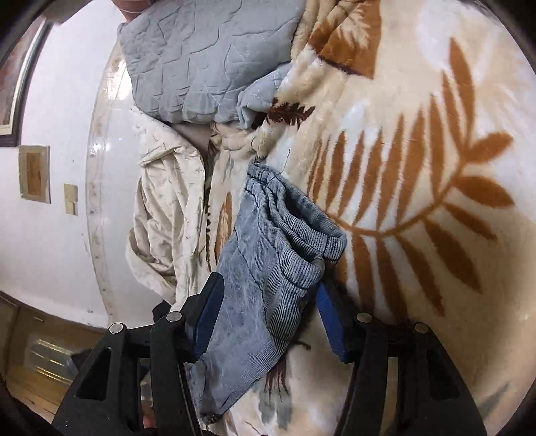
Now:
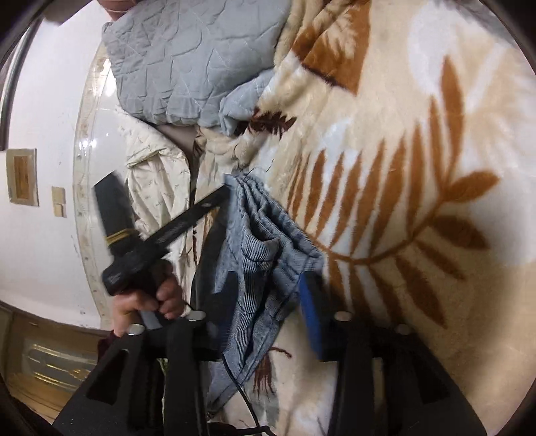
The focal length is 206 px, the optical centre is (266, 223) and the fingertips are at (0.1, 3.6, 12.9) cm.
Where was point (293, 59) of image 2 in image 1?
[310, 52]
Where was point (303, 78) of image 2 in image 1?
[320, 69]
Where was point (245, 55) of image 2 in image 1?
[262, 49]
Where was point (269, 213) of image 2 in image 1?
[288, 199]
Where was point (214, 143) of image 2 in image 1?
[230, 139]
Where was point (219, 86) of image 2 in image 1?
[237, 80]
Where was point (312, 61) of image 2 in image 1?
[328, 53]
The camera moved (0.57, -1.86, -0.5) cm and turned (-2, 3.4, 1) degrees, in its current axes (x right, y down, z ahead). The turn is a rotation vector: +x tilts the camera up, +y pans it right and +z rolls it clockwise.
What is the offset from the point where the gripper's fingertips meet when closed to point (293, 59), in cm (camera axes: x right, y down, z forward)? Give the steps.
Match in image 1: (310, 52)
Lens distortion: too large to triangulate
Estimated depth: about 14.5 cm
Right of the camera: about 2.6 cm
Down from the camera: about -15.3 cm
From the fingertips = (right, down, depth) - fingertips = (2.6, -15.3, 14.5) - (0.1, 3.6, 12.9) = (2.5, -18.9, 1.6) cm
Would the fingertips close on that exact spot? no
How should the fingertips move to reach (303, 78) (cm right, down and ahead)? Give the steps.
Match in image 1: (320, 69)
Lens distortion: too large to triangulate
Estimated depth: about 14.8 cm
Right of the camera: about 3.3 cm
Down from the camera: about -12.9 cm
From the fingertips = (right, down, depth) - fingertips = (3.3, -12.9, 14.8) - (0.1, 3.6, 12.9) = (3.2, -16.5, 1.9) cm
Would the fingertips close on that exact spot? no
